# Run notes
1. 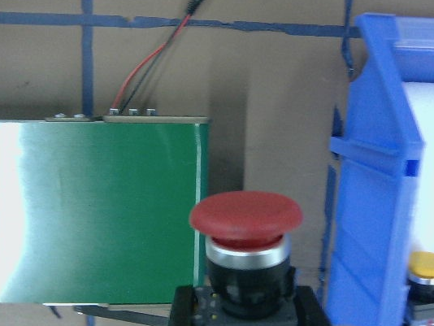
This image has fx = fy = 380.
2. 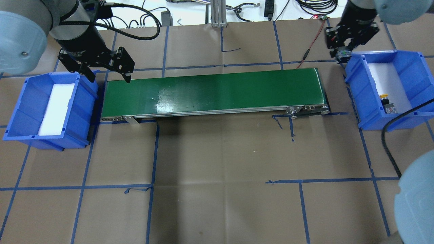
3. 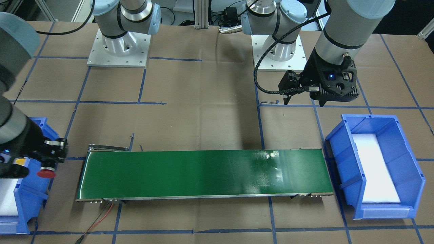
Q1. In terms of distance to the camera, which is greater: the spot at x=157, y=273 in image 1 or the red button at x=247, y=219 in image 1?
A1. spot at x=157, y=273 in image 1

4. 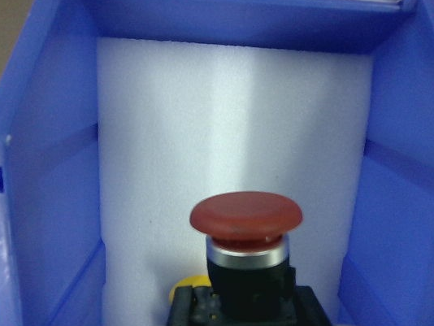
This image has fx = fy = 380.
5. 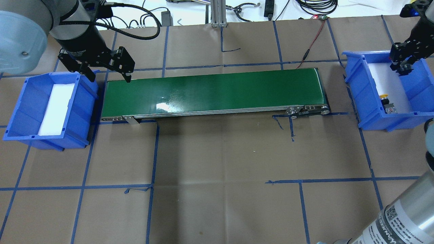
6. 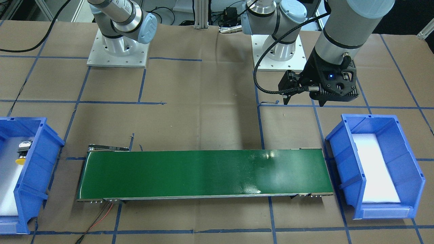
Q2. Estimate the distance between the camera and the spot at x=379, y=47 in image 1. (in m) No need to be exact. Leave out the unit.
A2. 0.28

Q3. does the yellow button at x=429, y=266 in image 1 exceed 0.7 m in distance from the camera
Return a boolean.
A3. False

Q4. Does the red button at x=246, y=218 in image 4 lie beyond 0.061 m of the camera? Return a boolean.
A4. True

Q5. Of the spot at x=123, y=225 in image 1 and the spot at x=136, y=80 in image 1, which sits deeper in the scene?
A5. spot at x=136, y=80 in image 1

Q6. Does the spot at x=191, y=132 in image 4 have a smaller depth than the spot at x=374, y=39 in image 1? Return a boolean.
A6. True

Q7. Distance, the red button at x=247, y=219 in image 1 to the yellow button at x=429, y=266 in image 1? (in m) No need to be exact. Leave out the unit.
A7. 0.28

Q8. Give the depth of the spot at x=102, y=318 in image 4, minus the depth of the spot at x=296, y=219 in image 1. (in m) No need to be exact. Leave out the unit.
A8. 0.14

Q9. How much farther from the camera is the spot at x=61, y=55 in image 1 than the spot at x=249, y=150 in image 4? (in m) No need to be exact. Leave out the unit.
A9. 0.10

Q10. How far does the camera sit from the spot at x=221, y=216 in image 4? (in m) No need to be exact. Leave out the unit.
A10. 0.14

